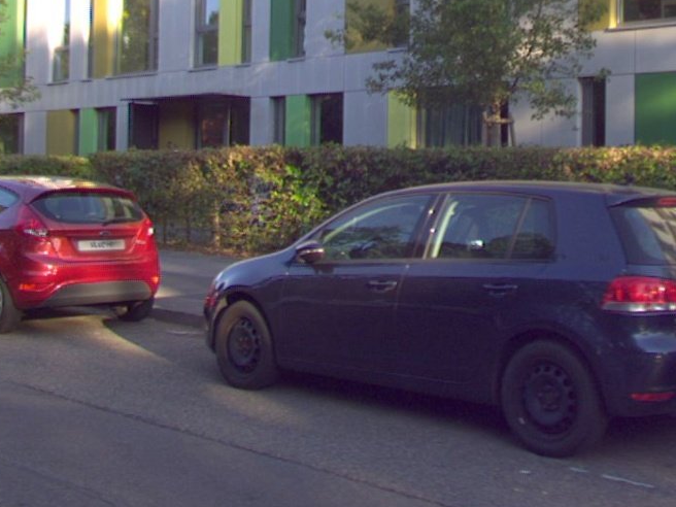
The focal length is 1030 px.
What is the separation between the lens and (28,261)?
9.66m

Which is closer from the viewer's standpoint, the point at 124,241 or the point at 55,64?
the point at 124,241

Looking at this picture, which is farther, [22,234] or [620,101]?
[620,101]

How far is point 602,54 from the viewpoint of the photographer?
16602mm

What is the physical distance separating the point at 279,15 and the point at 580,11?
9530 millimetres

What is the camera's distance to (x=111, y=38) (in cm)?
2737

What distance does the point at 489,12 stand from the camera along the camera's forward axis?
13.1 meters

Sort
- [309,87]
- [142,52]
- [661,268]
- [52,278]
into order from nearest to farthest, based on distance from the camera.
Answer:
1. [661,268]
2. [52,278]
3. [309,87]
4. [142,52]

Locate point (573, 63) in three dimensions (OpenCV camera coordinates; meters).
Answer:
(3.53, -2.76, 14.98)

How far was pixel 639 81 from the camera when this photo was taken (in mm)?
16179

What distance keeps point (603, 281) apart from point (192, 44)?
2076 cm

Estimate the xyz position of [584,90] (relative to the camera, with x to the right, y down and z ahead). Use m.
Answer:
(4.22, -2.69, 17.09)

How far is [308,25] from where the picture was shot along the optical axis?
70.9ft

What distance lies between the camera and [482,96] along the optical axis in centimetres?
1548

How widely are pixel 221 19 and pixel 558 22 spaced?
11275mm

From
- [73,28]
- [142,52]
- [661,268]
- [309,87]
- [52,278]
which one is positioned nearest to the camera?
[661,268]

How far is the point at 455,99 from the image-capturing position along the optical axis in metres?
15.2

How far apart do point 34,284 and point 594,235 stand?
587 cm

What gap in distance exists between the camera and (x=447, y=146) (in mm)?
13850

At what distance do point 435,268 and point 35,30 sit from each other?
26.3m

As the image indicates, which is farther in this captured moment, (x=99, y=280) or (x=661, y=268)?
(x=99, y=280)

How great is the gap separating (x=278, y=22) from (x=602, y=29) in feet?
26.8

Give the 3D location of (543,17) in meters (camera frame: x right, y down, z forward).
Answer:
(3.16, -3.51, 15.32)
